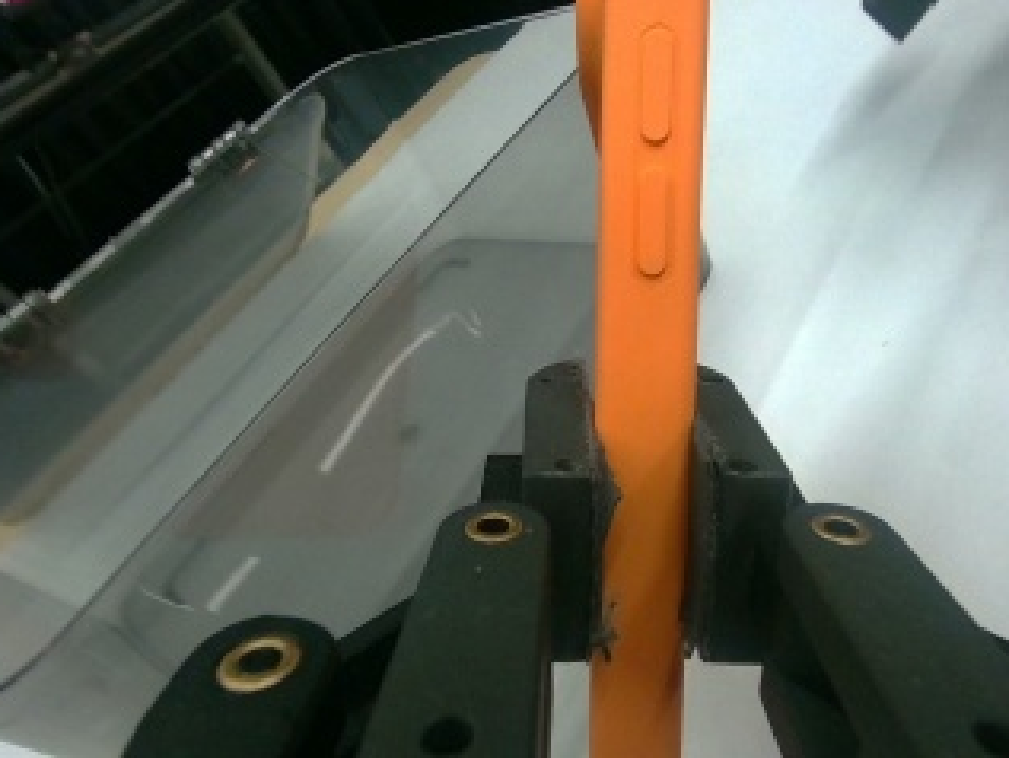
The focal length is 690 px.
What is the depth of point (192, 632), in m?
0.130
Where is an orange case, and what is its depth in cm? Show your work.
Pixel: (641, 30)
Endpoints: (596, 375), (695, 375)
Span in the image = 695 - 596 = 99 px
Physical span ≈ 1.2 cm
Distance from the camera = focal length × physical span / span in the image = 690 × 1.2 / 99 = 8.4 cm
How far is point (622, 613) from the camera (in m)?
0.087
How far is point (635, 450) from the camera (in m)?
0.086
